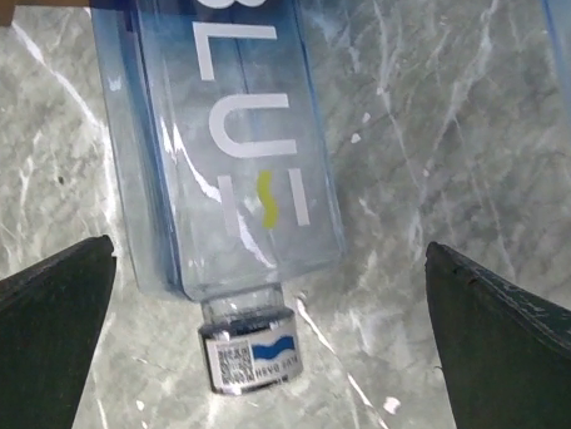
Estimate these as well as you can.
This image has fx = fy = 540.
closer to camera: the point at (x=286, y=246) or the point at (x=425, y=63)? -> The point at (x=286, y=246) is closer.
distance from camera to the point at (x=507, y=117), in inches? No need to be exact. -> Depth: 9 inches.
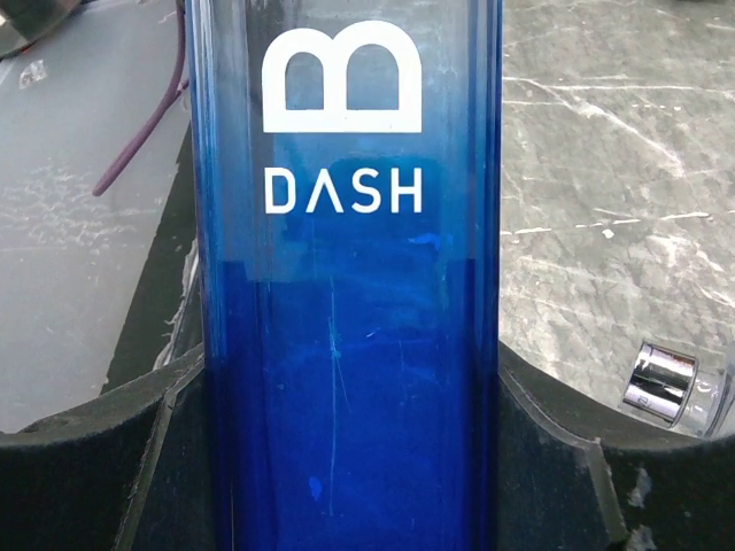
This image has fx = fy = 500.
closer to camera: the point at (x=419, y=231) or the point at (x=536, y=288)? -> The point at (x=419, y=231) is closer.
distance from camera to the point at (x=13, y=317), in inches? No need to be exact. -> Depth: 18 inches.
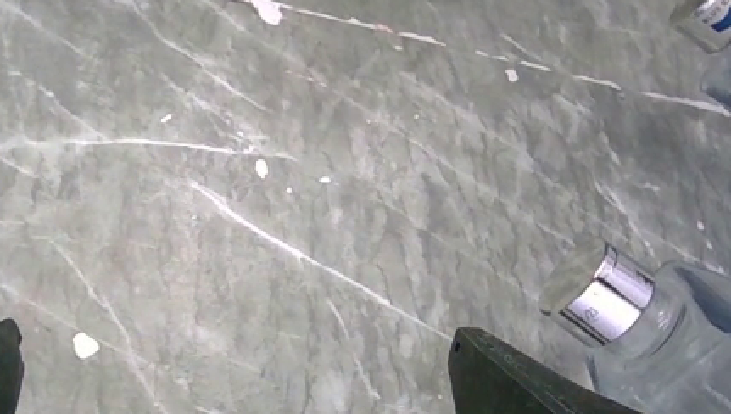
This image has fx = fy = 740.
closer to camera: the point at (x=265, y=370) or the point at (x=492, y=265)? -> The point at (x=265, y=370) is closer.
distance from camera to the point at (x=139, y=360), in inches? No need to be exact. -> Depth: 11 inches.
